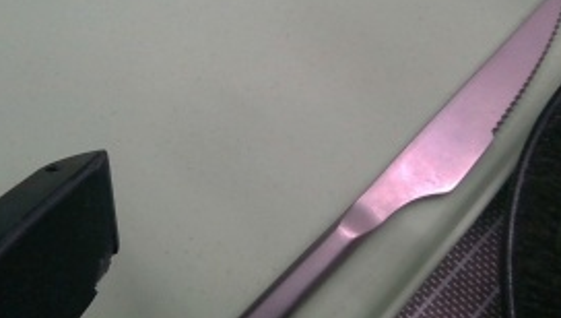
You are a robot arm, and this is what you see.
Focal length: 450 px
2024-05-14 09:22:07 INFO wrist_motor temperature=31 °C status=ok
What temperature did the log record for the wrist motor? The log recorded a wrist motor temperature of 31 °C.
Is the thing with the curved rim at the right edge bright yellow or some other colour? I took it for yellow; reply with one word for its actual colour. Black
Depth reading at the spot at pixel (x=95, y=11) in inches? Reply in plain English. Around 8.0 inches.
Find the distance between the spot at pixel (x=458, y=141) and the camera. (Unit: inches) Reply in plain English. Around 6.2 inches.
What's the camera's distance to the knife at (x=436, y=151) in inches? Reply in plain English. It's 6.2 inches away.
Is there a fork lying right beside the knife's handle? No, there is no fork in view beside the knife's handle.
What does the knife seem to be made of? The knife seems to be made of shiny metal, probably stainless steel.
